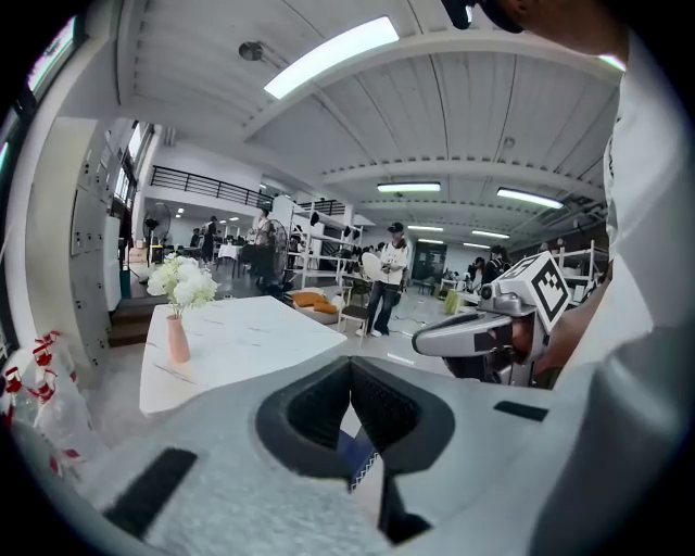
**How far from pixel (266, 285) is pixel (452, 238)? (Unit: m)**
Straight line: 5.27 metres.

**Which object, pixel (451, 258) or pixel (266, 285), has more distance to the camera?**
Pixel (451, 258) sits farther back.

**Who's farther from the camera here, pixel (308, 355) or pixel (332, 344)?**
My answer is pixel (332, 344).

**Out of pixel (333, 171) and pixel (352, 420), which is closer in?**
That would be pixel (352, 420).

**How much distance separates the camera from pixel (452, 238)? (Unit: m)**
Approximately 4.57 metres.

